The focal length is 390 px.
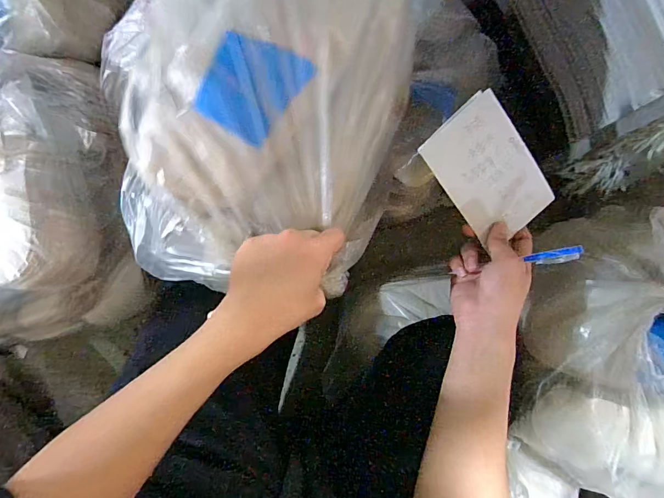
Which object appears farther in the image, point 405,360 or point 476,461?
point 405,360

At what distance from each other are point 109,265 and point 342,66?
1.337 ft

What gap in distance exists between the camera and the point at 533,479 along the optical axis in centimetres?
53.8

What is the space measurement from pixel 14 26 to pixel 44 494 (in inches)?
24.53

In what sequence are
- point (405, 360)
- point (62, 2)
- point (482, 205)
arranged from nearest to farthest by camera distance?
point (482, 205), point (405, 360), point (62, 2)

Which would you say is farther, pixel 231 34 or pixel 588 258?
pixel 588 258

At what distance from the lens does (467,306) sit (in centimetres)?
40.3

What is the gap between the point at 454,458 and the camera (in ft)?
1.18

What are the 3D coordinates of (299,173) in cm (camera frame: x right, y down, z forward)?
(-3.2, -7.3, 37.6)

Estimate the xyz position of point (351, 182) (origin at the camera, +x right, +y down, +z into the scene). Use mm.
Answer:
(21, -71, 416)

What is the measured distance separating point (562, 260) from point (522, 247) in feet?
0.18

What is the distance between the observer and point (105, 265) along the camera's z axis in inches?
20.66

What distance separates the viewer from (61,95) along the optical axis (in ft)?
1.78

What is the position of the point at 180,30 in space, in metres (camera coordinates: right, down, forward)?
(-0.125, -0.181, 0.321)

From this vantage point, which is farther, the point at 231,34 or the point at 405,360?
the point at 405,360

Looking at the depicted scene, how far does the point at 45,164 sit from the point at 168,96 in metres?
0.25

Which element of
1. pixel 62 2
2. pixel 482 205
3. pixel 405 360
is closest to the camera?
pixel 482 205

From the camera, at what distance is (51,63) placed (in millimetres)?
552

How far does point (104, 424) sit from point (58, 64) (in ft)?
1.75

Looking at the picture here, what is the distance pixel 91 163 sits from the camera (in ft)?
1.77

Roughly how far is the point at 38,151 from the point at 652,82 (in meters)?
0.78

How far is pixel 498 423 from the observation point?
360mm

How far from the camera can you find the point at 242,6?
1.016ft
